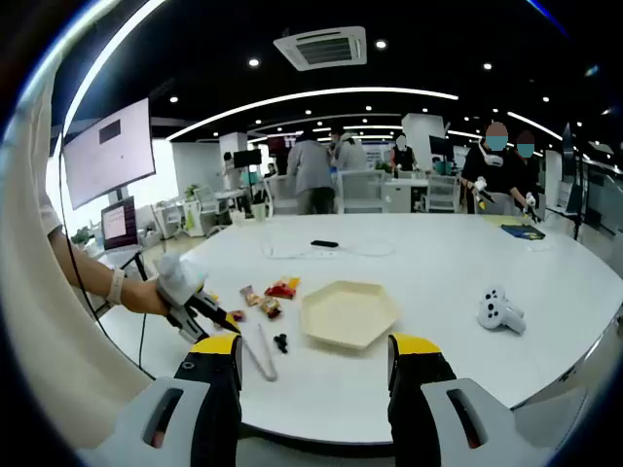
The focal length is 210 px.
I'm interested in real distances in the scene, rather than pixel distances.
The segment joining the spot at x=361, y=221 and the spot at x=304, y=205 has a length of 104cm.
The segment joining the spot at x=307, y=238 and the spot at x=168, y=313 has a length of 69cm.
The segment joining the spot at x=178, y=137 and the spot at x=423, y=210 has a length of 609cm.
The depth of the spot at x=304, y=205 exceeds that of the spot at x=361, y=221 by 95cm.
